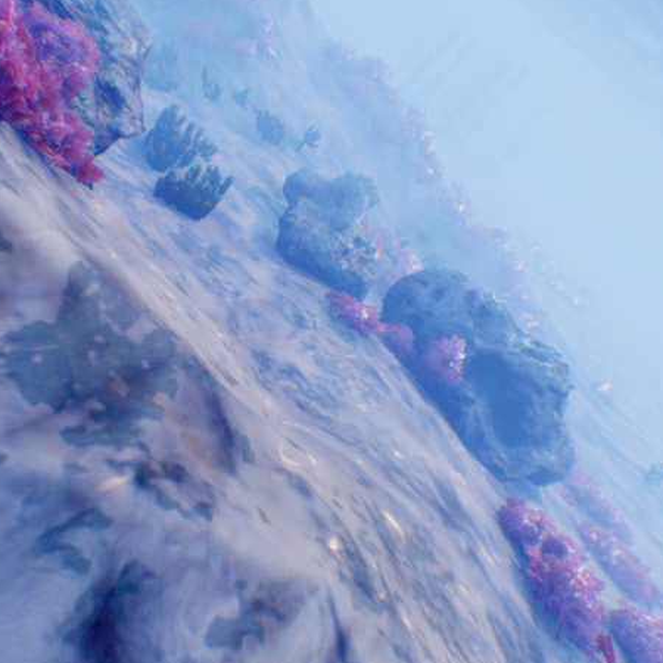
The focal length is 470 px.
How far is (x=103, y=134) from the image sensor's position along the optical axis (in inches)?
278

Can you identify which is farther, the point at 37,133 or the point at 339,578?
the point at 37,133

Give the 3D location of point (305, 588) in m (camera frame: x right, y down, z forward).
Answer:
(-0.16, 1.49, 2.68)

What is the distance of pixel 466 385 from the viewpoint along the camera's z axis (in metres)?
10.5

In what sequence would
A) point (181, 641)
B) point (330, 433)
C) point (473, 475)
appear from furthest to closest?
1. point (473, 475)
2. point (330, 433)
3. point (181, 641)

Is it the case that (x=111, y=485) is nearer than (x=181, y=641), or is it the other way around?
(x=181, y=641)

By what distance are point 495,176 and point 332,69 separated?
36.5 m

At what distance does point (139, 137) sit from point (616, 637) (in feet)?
45.4

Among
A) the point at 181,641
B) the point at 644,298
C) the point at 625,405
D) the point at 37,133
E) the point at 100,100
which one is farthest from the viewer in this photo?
the point at 644,298

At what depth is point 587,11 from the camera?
118 feet

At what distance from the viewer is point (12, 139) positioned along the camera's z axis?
14.2 ft

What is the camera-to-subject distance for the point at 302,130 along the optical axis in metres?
18.6

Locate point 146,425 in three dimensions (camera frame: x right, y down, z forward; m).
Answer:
(-1.17, 0.59, 2.83)

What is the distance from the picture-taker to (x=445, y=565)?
17.0ft

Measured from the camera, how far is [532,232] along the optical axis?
45455 mm

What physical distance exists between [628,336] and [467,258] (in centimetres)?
2527

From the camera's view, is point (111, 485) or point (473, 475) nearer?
point (111, 485)

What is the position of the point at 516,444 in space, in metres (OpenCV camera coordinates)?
(4.06, 2.54, 10.97)

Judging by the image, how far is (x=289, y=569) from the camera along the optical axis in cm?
270

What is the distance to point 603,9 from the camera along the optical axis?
3300 centimetres

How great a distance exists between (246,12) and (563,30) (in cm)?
4049

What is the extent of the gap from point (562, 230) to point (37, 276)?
7074cm

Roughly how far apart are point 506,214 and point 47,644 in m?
44.4
